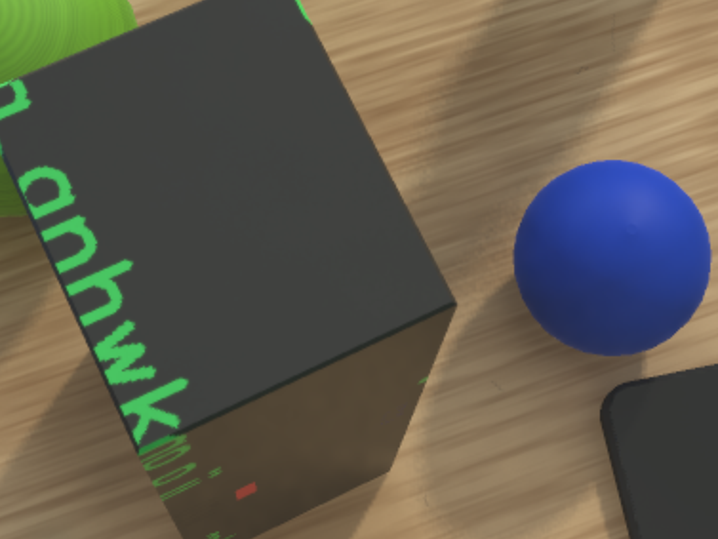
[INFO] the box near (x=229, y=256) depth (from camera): 29 centimetres.
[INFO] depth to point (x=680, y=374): 48 centimetres.
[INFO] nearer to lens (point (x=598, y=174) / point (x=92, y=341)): Point (x=92, y=341).
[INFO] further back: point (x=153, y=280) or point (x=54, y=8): Point (x=54, y=8).
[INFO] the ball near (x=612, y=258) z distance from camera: 44 centimetres.
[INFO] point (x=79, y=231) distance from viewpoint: 29 centimetres.
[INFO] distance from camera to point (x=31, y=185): 29 centimetres.
